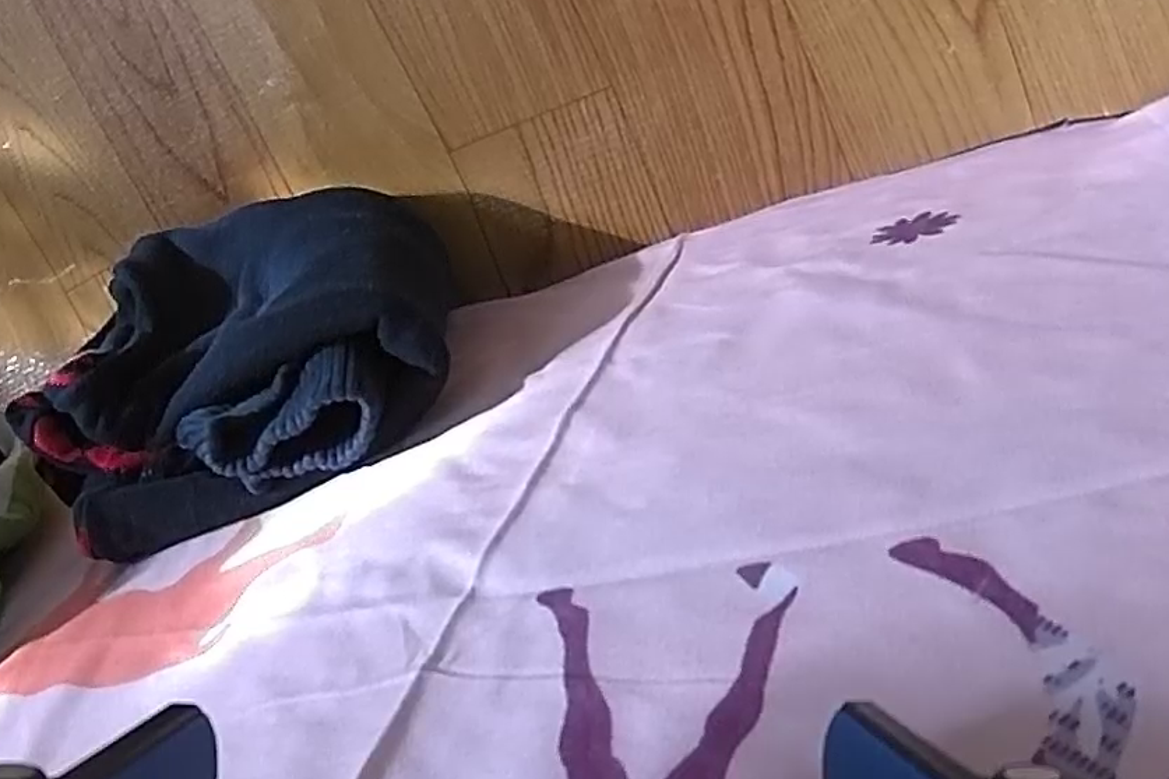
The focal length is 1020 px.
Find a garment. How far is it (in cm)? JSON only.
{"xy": [270, 345], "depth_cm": 32.0}
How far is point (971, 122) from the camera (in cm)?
35.9
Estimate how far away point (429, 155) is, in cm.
41.7
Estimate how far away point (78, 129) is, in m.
0.437
